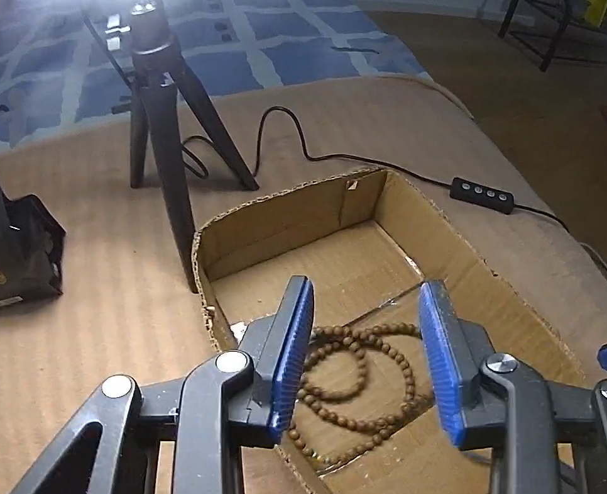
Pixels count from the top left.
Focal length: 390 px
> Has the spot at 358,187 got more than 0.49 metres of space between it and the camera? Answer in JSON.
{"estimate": false}
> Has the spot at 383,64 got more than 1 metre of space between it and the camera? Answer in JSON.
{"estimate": false}
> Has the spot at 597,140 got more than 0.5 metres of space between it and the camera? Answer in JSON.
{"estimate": true}
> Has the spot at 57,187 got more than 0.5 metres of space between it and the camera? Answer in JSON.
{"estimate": false}
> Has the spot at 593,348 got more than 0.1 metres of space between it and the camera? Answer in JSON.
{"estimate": true}
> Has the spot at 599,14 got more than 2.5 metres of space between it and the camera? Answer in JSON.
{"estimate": false}
